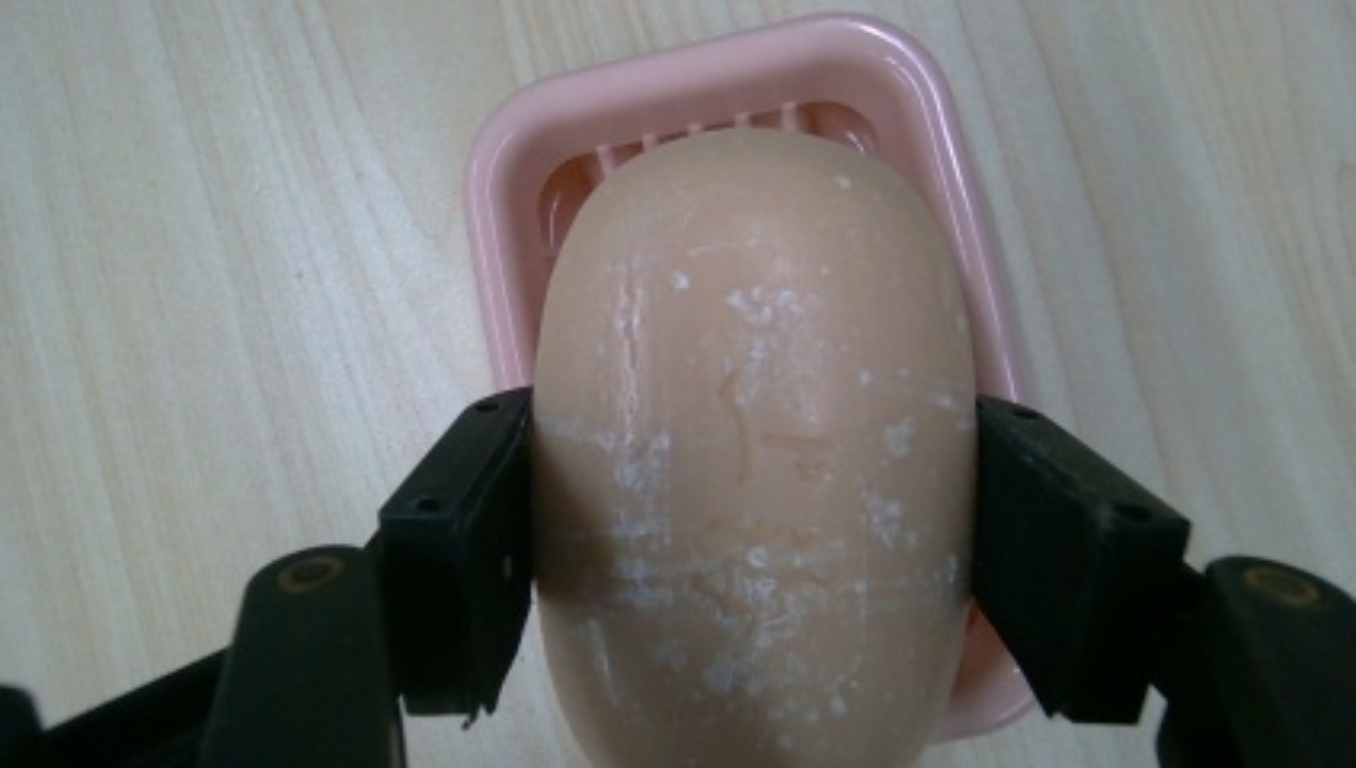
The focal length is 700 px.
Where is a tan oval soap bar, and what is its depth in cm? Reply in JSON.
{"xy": [756, 401], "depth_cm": 7.3}
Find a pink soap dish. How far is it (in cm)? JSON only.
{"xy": [826, 75], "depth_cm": 11.8}
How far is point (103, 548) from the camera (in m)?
0.154
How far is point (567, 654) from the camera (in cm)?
8.0
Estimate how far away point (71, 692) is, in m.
0.153
